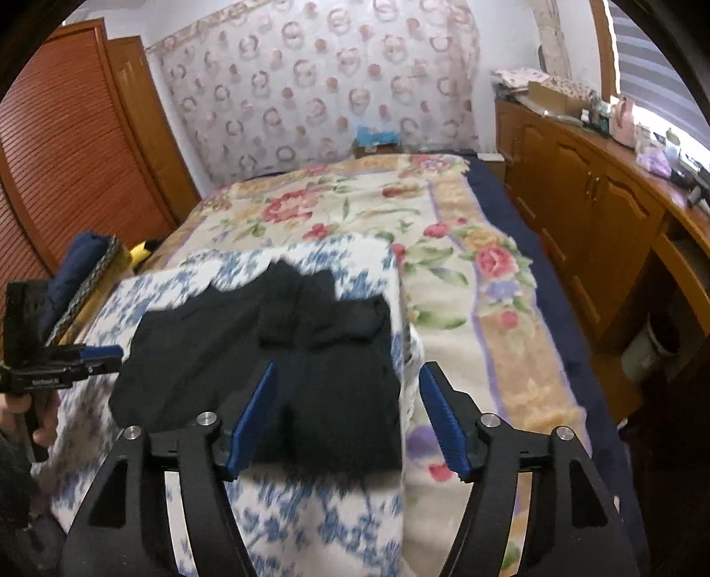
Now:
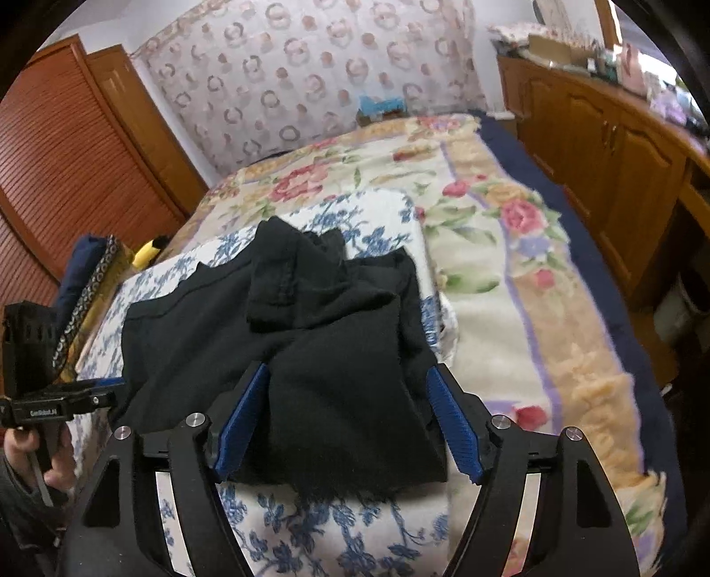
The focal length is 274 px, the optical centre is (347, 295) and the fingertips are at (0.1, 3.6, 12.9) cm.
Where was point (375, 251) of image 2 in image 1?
[358, 292]
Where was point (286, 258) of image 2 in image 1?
[290, 297]
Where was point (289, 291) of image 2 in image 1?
[291, 321]
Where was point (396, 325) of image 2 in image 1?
[371, 352]
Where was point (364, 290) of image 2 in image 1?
[351, 325]
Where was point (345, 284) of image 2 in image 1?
[336, 320]
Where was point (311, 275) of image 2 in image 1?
[309, 310]
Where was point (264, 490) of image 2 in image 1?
[259, 471]
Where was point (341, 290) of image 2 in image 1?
[333, 323]
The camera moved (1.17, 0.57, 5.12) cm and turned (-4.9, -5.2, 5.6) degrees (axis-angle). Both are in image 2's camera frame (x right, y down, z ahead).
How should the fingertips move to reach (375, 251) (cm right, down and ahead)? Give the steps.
Match in image 1: (358, 292)
Lens distortion: too large to triangulate
Estimated depth ≈ 20.5 cm
Right of the camera = (x - centre x) · depth / focal length = (375 - 347) · 20.5 / 274 = 2.1 cm
Down from the camera = (y - centre y) · depth / focal length = (251 - 295) · 20.5 / 274 = -3.3 cm
From the fingertips = (right, down, depth) - fingertips = (2.1, -3.3, 20.5) - (0.1, 3.6, 12.9) = (2.0, -6.9, 7.6) cm
Between the fingers? no
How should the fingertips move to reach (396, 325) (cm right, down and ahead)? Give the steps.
Match in image 1: (371, 352)
Lens distortion: small
With the camera's turn undone = (371, 352) rotated by (4.9, 5.2, -5.6) degrees = (400, 325)
Parallax in x = 400 - 396 = 4 px, too small to triangulate
Estimated depth ≈ 12.1 cm
Right of the camera = (x - centre x) · depth / focal length = (396 - 347) · 12.1 / 274 = 2.2 cm
Down from the camera = (y - centre y) · depth / focal length = (325 - 295) · 12.1 / 274 = 1.3 cm
From the fingertips = (right, down, depth) - fingertips = (2.2, 1.3, 12.1) - (0.1, 3.6, 12.9) = (2.1, -2.3, -0.8) cm
Between the fingers? no
